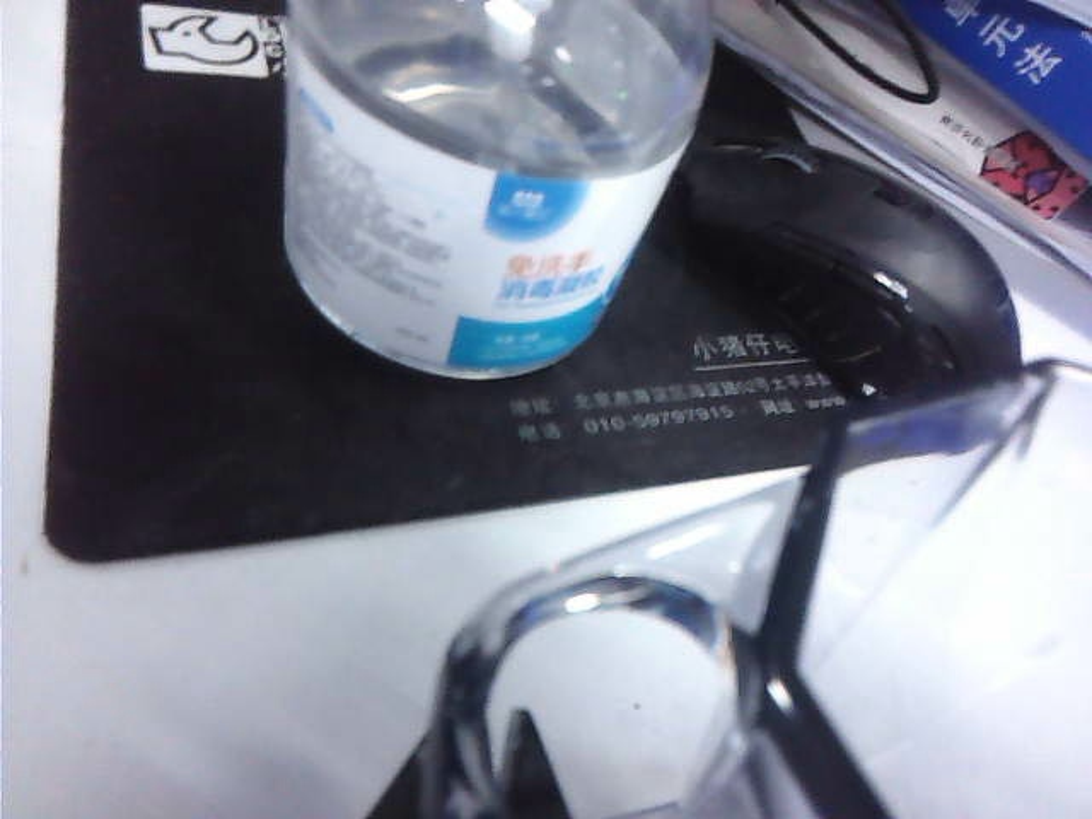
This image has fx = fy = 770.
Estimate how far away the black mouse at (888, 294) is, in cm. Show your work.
Physical span ≈ 10.1 cm
Endpoints: (731, 145), (980, 381)
Span in the image = sqrt((980 - 731)^2 + (381 - 145)^2) = 343 px
Distance = focal length * physical span / span in the image = 770 * 10.1 / 343 = 22.7 cm
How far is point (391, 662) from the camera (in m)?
0.145
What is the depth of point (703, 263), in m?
0.240
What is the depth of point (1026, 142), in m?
0.304
